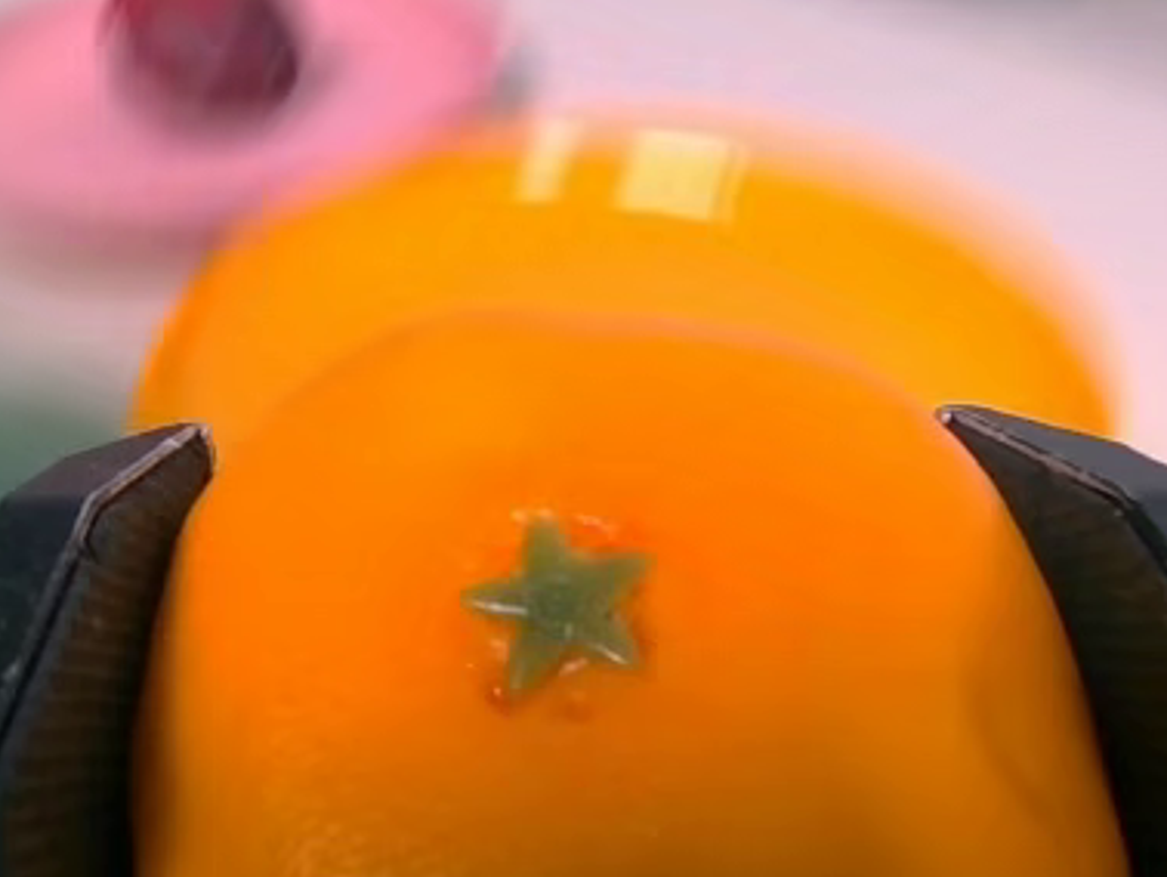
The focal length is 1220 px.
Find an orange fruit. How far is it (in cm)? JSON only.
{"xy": [615, 770], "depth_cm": 6.5}
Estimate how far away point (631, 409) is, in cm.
8.1
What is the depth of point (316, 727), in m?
0.068
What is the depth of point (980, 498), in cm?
8.0
